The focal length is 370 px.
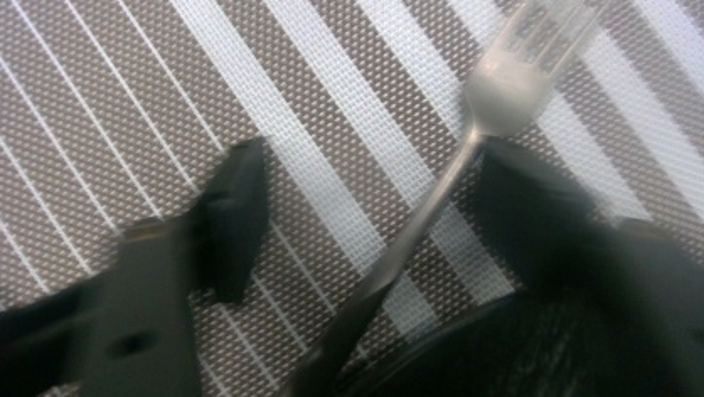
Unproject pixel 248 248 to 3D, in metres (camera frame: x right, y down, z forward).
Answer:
(-0.023, 0.011, 0.080)

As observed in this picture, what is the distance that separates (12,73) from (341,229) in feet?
0.351

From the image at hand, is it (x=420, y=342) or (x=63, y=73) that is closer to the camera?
(x=420, y=342)

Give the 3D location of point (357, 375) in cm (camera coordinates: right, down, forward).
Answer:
(0.2, 4.9, 9.9)

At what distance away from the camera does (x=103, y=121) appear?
0.106 m

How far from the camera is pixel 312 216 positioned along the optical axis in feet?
0.347

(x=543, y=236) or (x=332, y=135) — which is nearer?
(x=543, y=236)

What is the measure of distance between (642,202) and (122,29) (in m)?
0.163

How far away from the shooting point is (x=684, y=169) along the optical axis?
4.25 inches

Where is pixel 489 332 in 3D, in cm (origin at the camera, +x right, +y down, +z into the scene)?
(3.0, 2.9, 7.9)

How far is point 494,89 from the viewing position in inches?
4.06

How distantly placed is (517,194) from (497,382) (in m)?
0.045

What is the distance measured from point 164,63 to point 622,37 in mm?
137

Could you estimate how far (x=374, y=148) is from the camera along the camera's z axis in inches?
4.21

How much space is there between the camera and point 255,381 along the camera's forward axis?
0.339ft

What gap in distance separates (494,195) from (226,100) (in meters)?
0.079

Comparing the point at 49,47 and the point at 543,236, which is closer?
the point at 543,236

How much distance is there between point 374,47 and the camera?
0.108 meters

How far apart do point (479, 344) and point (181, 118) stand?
99 millimetres

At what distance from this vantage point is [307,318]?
0.105 meters

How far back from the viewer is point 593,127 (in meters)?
0.108
